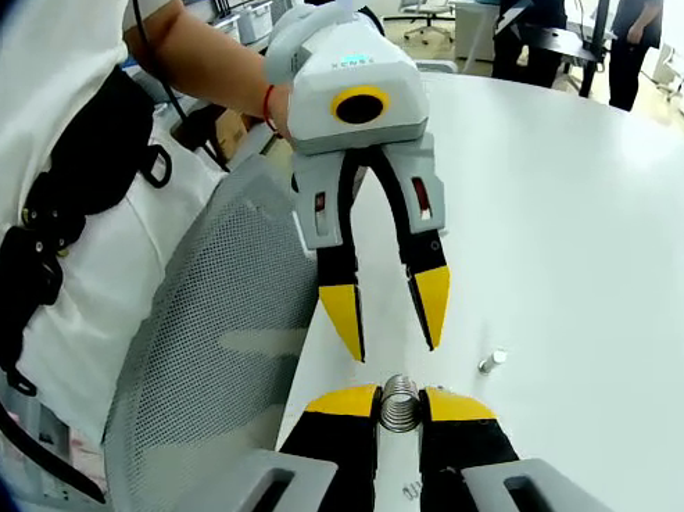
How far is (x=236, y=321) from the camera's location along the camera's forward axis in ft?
0.962

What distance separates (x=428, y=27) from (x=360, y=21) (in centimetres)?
366.6

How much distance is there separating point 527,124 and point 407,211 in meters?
0.461

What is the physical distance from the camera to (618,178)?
0.322 metres

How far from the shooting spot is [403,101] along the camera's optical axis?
0.405ft

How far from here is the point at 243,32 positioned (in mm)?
1340

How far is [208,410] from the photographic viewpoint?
0.253 m

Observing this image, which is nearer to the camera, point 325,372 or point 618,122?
point 325,372

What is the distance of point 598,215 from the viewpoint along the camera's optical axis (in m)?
0.301

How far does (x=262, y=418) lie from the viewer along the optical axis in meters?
0.294

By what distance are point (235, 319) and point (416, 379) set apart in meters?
0.196

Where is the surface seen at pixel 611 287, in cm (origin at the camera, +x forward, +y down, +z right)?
(24.9, 4.4, 32.7)

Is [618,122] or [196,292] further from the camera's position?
[618,122]

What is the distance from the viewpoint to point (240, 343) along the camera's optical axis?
11.55 inches

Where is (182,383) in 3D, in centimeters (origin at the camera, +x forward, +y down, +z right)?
(24.1, 12.4, -16.3)

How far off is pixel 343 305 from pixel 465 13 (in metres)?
2.302

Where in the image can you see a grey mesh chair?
(201,367)

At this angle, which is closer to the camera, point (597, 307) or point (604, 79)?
point (597, 307)
